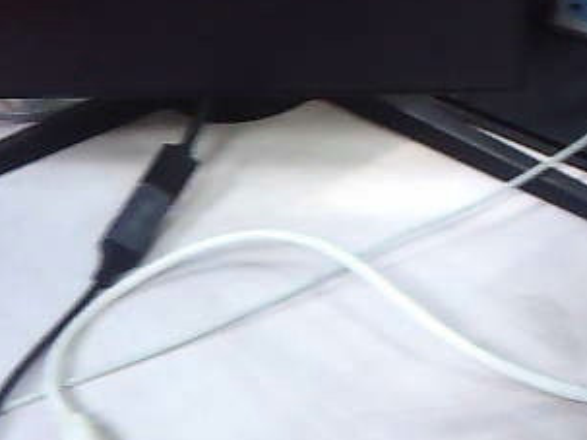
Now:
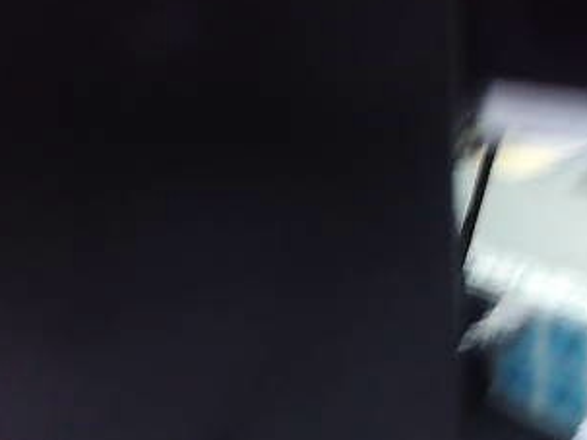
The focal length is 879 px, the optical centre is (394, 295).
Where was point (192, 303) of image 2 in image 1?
out of view
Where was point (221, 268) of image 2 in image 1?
out of view
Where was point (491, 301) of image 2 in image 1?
out of view
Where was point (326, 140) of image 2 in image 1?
out of view
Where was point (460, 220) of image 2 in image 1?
out of view
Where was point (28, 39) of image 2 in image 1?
out of view
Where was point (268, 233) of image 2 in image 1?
out of view
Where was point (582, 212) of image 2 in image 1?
out of view
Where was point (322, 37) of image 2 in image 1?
out of view
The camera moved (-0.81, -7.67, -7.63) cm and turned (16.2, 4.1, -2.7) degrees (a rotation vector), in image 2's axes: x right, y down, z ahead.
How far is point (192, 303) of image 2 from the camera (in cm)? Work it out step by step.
Match in image 1: out of view, so can't triangulate
Depth by eye ≈ 45.0 cm
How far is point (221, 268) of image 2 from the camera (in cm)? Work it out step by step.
Match in image 1: out of view, so can't triangulate
Depth by eye ≈ 43.7 cm
